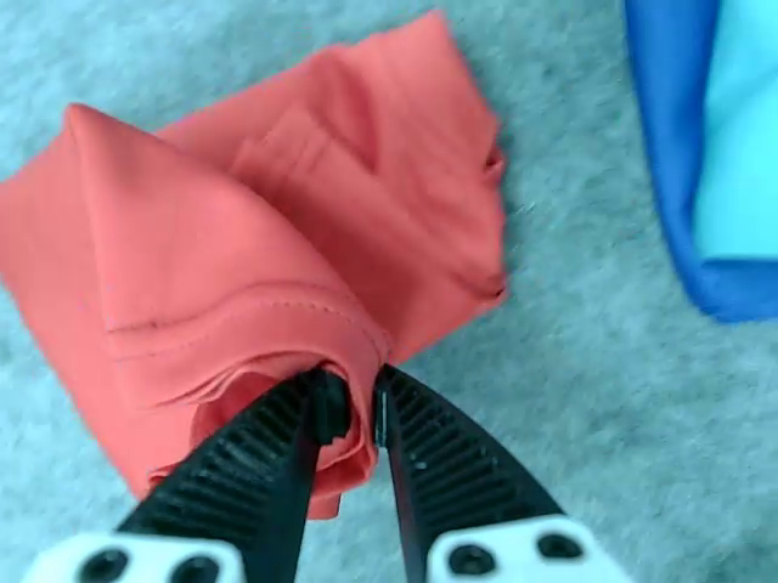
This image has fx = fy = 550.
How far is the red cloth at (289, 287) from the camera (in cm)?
19.3
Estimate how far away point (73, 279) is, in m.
0.178
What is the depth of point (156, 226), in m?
0.148
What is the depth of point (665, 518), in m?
0.244
